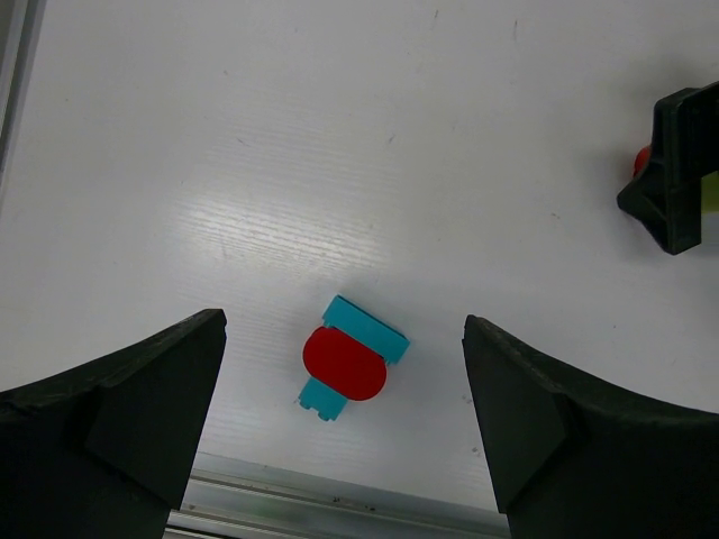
[request] If I'm looking through this camera, how far away is the spot at pixel <188, 245>? No need to be exact.
[reply] Roughly 14 inches.
[request] If I'm looking through this camera, how far away is the spot at pixel <129, 460>? No need to be exact.
[reply] Roughly 4 inches.
[request] If I'm looking through this camera, how far away is the spot at pixel <588, 477>? No need to be exact.
[reply] Roughly 3 inches.
[request] If I'm looking through this camera, how far away is the spot at pixel <710, 265>? No need to be exact.
[reply] Roughly 14 inches.
[request] If I'm looking through this camera, how far away is the spot at pixel <270, 216>? No need to be exact.
[reply] Roughly 14 inches.
[request] If I'm looking through this camera, how far away is the spot at pixel <328, 420>? No need to be exact.
[reply] Roughly 13 inches.
[request] Report the depth value at the spot at pixel <433, 26>. No need to be exact.
[reply] The spot at pixel <433, 26> sits about 14 inches away.
